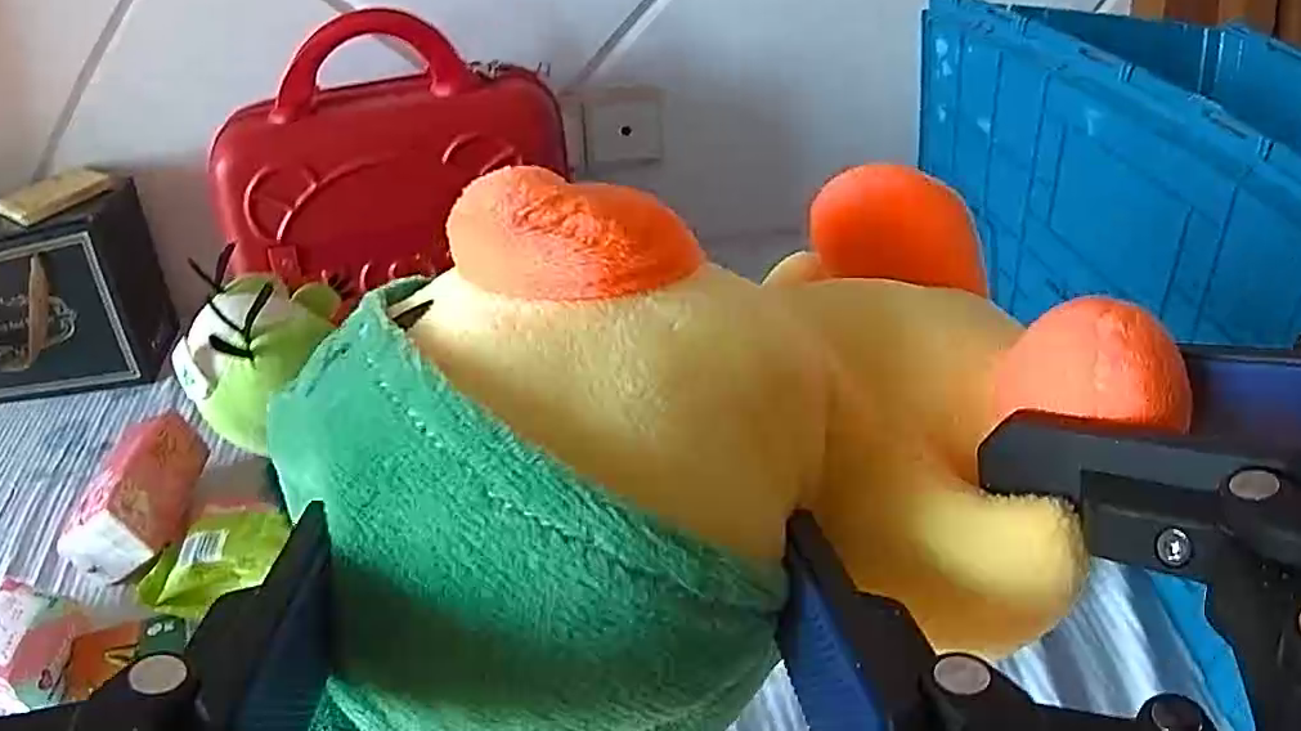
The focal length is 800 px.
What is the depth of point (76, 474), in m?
0.582
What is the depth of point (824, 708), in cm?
8.7
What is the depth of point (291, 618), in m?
0.091
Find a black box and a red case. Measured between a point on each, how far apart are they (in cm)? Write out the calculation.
Black box: pixel (107, 323), depth ≈ 65.0 cm
Red case: pixel (330, 184), depth ≈ 58.8 cm
Gap in the image plane ≈ 26.3 cm
Depth gap = 65.0 - 58.8 = 6.2 cm
Straight-line distance = √(gap in the image plane² + depth gap²) = √(26.3² + 6.2²) = 27.0 cm
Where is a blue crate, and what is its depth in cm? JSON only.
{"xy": [1230, 184], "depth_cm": 26.8}
